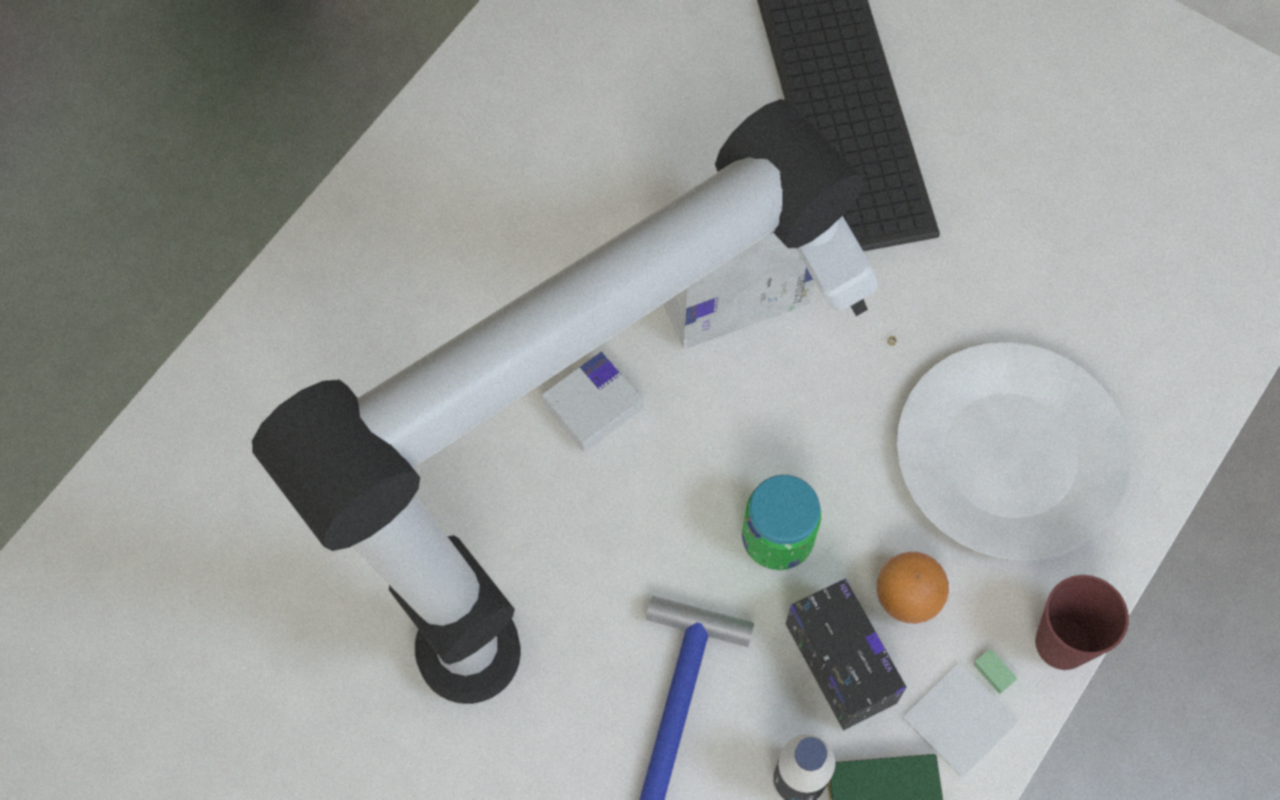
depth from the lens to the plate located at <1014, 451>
1.93 metres.
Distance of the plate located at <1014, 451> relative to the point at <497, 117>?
0.71 metres.
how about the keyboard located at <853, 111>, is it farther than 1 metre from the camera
Yep.
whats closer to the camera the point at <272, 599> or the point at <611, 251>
The point at <611, 251>.
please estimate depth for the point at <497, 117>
2.10 metres.
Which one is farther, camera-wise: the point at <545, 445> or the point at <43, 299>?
The point at <43, 299>.
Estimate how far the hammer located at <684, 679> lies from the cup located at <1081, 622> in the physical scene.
0.42 metres.
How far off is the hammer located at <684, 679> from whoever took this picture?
1.81 metres.
